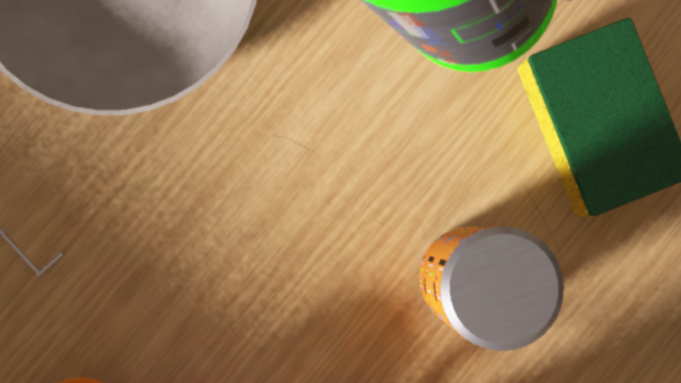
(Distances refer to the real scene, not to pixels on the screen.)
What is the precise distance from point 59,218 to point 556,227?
1.077 ft

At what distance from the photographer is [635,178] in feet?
1.81

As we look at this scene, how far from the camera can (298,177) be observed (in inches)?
23.16

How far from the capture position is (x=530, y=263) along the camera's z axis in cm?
46.5

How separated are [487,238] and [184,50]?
242 mm

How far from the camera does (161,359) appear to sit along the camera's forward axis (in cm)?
58.2

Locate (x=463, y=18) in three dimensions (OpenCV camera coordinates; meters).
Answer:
(0.031, -0.044, 0.226)

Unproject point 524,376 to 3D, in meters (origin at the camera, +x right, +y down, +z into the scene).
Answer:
(0.122, 0.123, 0.584)

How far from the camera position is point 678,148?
1.819 feet

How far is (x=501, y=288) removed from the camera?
46.5 centimetres

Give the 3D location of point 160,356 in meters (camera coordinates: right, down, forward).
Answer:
(-0.117, 0.107, 0.582)

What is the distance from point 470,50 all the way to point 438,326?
1.127ft

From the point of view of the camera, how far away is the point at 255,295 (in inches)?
23.01

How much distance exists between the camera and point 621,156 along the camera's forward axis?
1.816ft

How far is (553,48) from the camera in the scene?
0.56 meters
